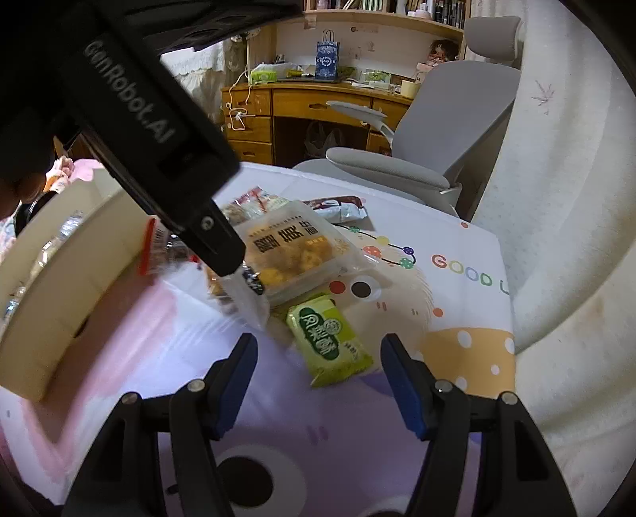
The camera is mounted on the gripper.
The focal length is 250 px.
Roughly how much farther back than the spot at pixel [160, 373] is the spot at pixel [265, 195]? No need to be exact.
about 13 cm
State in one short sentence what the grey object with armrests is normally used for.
It is normally used for sitting on.
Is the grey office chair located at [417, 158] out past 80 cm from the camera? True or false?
false
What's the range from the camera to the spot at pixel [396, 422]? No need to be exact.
about 14 cm
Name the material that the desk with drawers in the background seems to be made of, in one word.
Wood
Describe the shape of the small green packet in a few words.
Roughly rectangular and puffy
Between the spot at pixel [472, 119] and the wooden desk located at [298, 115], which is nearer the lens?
the spot at pixel [472, 119]
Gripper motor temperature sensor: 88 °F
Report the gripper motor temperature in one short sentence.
The gripper motor temperature is 88 °F.
